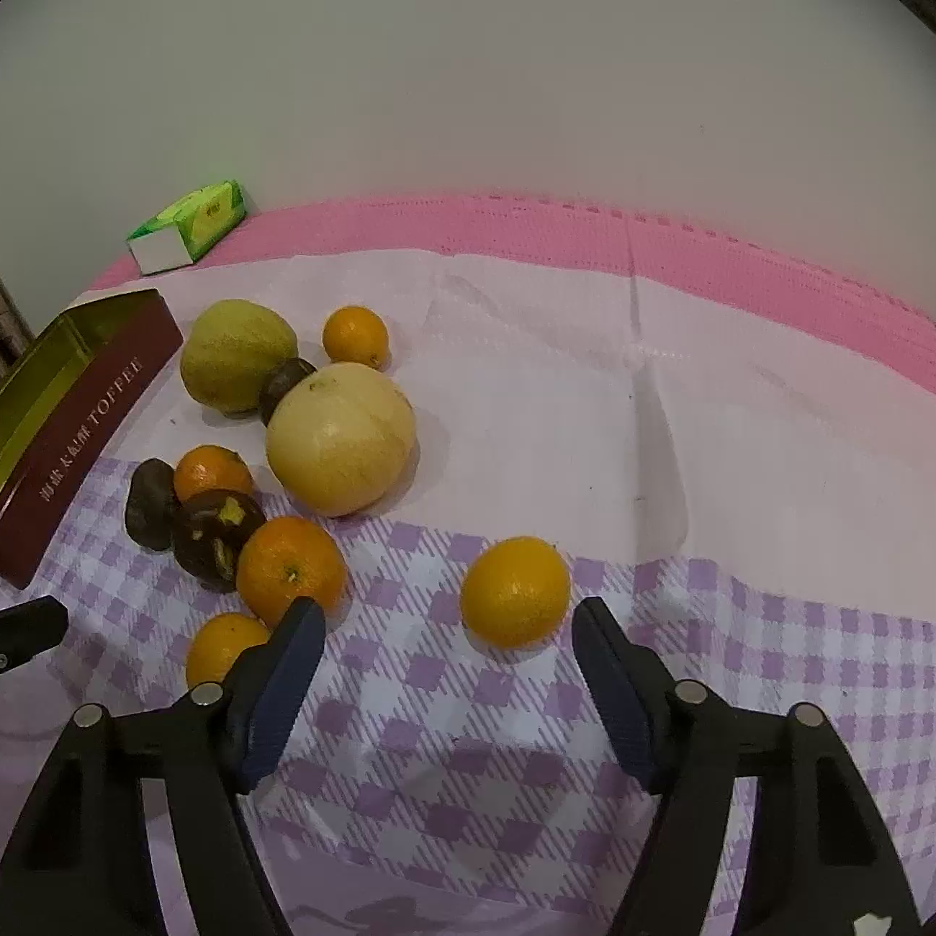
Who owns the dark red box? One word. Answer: Unknown
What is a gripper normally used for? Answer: It is used for grasping and holding objects.
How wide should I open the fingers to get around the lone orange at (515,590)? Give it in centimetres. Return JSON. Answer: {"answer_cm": 3.7}
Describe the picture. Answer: A black two-fingered gripper reaches over a cloth-covered surface with various round fruits, a dark red box and a green and white package.
